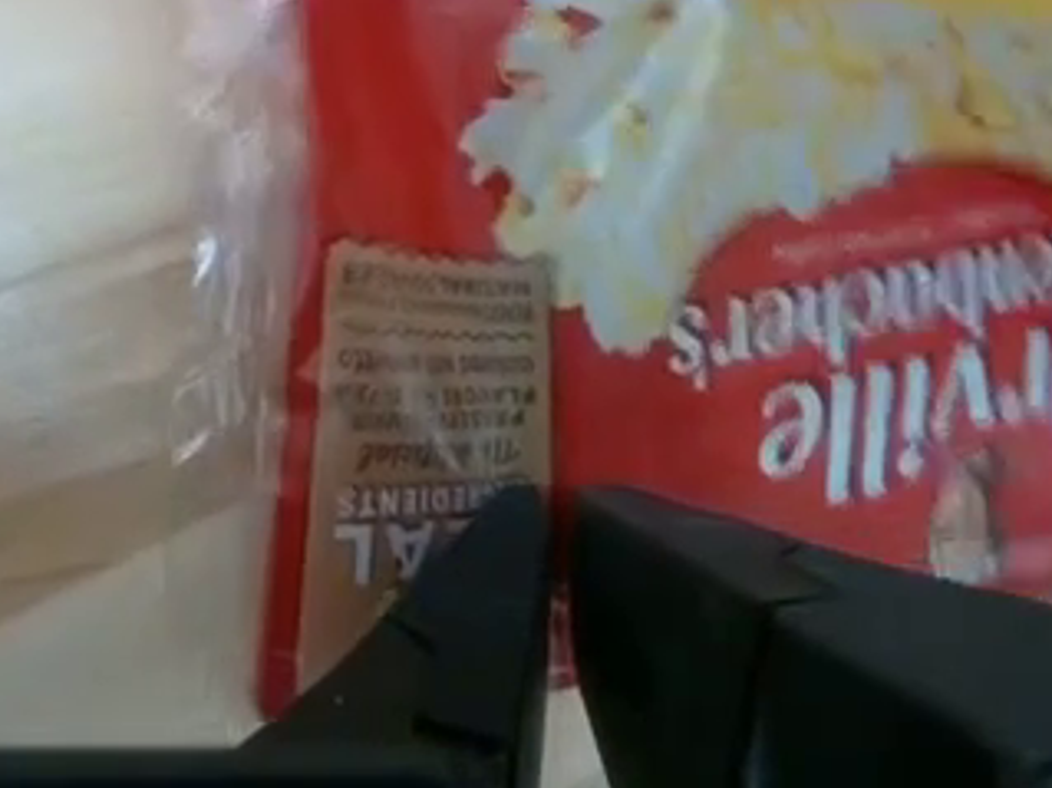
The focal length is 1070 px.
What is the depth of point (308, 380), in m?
0.109
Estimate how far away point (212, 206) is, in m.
0.112
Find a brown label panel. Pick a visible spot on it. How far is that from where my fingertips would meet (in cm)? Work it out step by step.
Where the fingertips would meet: at (544, 538), depth: about 11.0 cm
Brown label panel: at (420, 410), depth: about 11.2 cm
Ahead = object depth - fingertip depth = 11.2 - 11.0 = 0.2 cm
Right of the fingertips: about -1.3 cm
Down from the fingertips: about -1.3 cm
Distance = sqrt(ahead^2 + right^2 + down^2) = sqrt(0.2^2 + (-1.3)^2 + (-1.3)^2) = 1.8 cm
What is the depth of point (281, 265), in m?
0.110
